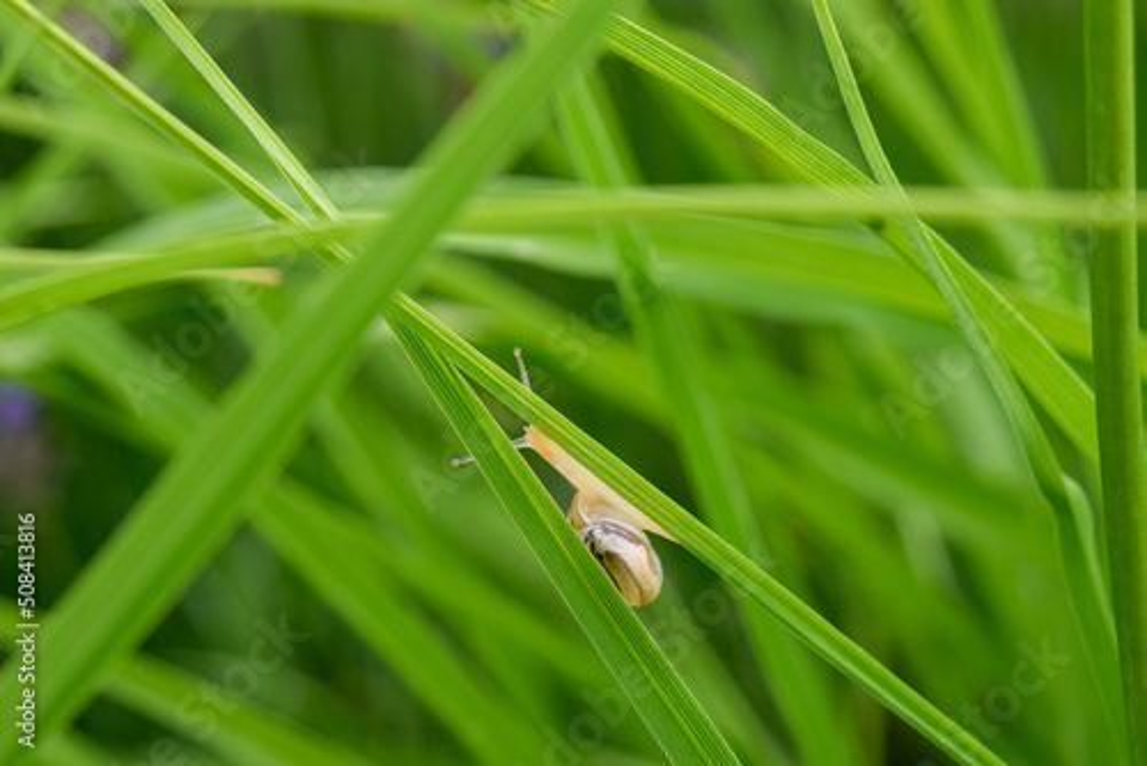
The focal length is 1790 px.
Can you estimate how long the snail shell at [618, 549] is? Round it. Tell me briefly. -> At its longest, the snail shell at [618, 549] measures roughly 1 cm.
